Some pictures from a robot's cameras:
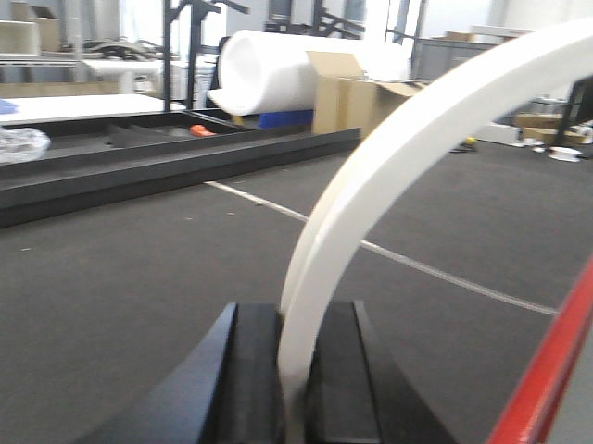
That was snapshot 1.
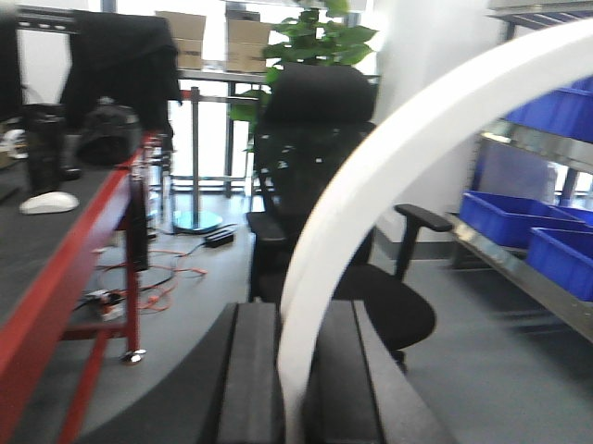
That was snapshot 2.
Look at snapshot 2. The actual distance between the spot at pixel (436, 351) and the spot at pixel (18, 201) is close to 1.54 m.
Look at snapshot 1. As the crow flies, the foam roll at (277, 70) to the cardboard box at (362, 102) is 0.35 m.
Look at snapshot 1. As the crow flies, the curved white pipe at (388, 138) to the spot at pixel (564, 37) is 0.03 m.
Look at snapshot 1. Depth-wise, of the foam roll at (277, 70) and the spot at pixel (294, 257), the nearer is the spot at pixel (294, 257).
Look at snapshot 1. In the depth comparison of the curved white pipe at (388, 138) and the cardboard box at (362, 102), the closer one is the curved white pipe.
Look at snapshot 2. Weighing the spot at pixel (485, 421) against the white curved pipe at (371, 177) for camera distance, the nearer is the white curved pipe at (371, 177).
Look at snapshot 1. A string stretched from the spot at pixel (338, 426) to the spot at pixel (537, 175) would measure 1.66 m.
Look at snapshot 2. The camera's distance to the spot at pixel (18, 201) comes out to 1.02 m.
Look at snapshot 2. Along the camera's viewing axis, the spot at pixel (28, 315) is 0.62 m out.
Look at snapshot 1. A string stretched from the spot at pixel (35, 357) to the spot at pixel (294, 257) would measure 0.59 m.
